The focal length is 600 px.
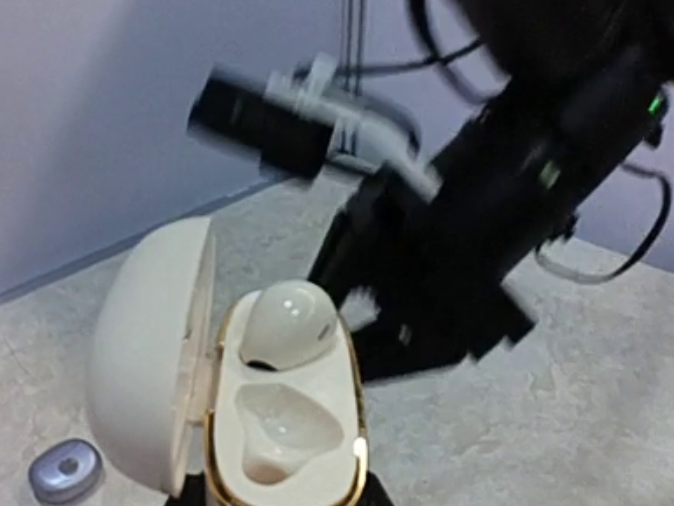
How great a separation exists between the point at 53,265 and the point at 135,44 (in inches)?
11.77

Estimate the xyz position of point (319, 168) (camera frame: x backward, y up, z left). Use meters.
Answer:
(-0.231, 0.033, 0.007)

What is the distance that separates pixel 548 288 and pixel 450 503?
36.2 centimetres

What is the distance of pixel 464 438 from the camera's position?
0.516m

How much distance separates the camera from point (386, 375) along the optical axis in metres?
0.233

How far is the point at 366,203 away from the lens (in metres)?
0.215

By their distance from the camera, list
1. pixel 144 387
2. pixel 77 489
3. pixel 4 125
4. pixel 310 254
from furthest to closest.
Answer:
pixel 310 254 → pixel 4 125 → pixel 77 489 → pixel 144 387

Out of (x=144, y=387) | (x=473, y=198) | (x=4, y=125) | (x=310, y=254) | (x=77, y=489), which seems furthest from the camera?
(x=310, y=254)

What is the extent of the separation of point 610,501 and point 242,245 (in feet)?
1.753

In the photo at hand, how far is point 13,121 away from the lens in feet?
1.910

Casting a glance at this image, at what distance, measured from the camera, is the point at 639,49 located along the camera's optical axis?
203 millimetres

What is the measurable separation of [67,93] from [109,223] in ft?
0.628

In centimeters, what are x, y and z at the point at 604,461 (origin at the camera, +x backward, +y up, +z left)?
(-49.2, -19.4, -24.7)

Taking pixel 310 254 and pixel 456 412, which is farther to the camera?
pixel 310 254

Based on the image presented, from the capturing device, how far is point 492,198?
21.1 cm

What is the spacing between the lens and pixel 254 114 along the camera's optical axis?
21.3 centimetres

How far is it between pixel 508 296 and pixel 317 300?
0.140 m

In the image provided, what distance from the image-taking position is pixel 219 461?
76 mm

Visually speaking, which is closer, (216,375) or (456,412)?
(216,375)

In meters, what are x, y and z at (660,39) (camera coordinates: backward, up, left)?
(-0.204, 0.081, -0.131)

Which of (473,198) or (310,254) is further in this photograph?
(310,254)

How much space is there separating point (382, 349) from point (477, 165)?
0.078 m

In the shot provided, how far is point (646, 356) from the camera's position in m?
0.618
